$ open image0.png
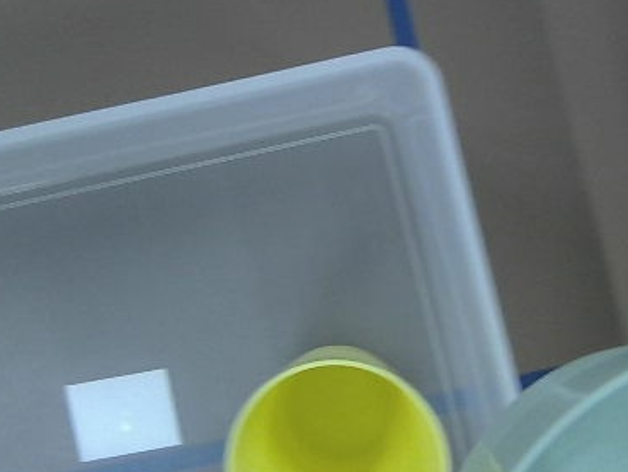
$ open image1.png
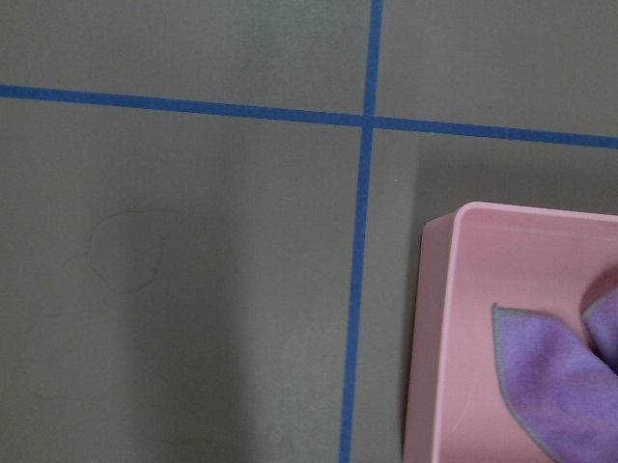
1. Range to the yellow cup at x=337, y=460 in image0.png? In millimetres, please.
358 mm.
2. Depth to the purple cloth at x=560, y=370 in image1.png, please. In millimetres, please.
366 mm.
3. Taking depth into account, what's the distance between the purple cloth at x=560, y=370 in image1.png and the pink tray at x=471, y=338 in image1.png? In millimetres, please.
72 mm.
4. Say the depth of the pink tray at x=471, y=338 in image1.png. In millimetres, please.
390 mm.
